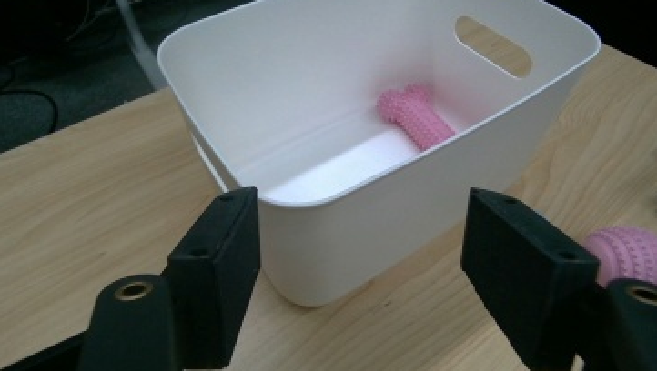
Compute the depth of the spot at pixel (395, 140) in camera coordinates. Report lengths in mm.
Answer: 400
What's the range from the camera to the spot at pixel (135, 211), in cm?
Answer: 35.0
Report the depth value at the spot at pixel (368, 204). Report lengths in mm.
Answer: 202
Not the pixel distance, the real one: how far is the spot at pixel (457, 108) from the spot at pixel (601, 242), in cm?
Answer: 17.7
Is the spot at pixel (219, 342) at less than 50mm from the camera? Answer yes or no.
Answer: no
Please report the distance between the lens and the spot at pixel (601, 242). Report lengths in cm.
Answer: 28.2
